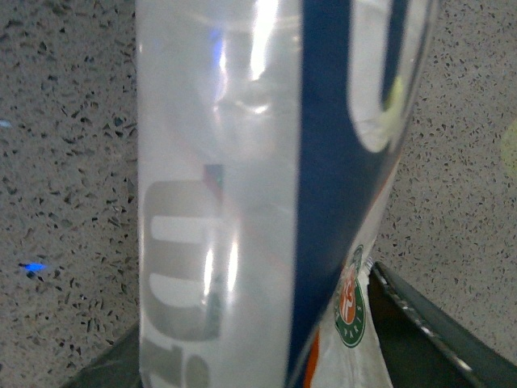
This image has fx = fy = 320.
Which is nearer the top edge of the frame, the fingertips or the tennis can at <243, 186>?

the tennis can at <243, 186>

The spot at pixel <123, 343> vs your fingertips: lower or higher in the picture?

lower

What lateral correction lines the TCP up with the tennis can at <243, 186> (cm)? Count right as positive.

-1.1

